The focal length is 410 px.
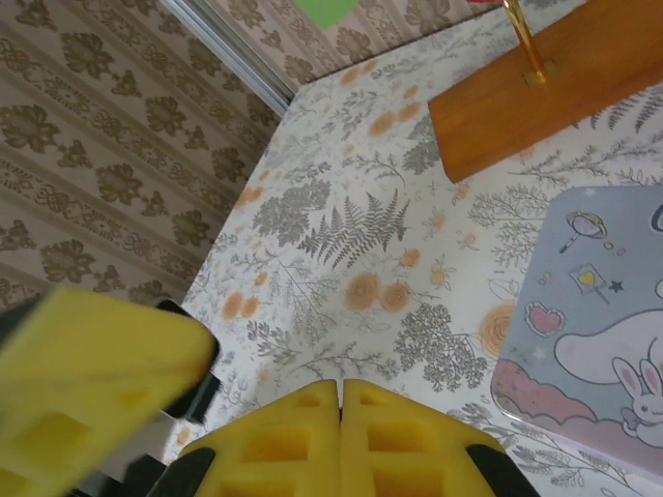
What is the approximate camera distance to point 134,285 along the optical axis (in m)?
0.66

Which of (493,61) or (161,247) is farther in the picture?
(161,247)

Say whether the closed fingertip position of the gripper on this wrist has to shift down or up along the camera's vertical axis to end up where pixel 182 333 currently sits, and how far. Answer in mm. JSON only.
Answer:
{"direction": "up", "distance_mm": 18}

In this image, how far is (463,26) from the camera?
1.683ft

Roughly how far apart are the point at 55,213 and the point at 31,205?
30 millimetres

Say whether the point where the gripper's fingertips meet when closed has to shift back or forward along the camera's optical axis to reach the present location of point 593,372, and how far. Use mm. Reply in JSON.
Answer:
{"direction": "forward", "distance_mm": 81}

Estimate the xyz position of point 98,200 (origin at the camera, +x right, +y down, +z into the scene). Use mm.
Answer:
(-365, -74, 622)

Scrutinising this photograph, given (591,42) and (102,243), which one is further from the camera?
(102,243)

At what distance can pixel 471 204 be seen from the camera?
361 mm

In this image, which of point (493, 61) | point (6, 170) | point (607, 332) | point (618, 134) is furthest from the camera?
point (6, 170)

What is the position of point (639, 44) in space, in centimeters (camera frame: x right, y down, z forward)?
(23.6, -15.8, 31.0)

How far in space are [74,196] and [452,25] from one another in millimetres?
597

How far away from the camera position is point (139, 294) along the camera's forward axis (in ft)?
2.19

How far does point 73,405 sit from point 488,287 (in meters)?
0.29

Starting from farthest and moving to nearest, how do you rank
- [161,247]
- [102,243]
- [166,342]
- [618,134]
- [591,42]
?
[161,247]
[102,243]
[591,42]
[618,134]
[166,342]

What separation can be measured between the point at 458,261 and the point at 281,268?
9.37 inches

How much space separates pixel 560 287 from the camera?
0.20 meters

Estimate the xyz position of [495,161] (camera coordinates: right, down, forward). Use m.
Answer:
(0.145, -0.079, 0.364)

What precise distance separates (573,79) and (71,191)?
649 mm

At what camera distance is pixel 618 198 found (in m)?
0.20

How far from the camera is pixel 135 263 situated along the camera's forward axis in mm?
662

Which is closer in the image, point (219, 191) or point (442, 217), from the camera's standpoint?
point (442, 217)

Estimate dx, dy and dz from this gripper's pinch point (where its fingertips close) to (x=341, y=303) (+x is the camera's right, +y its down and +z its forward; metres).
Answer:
(0.006, 0.020, 0.312)

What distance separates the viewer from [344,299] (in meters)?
0.40

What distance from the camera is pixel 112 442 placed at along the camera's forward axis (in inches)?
2.99

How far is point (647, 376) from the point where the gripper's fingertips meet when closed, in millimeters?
144
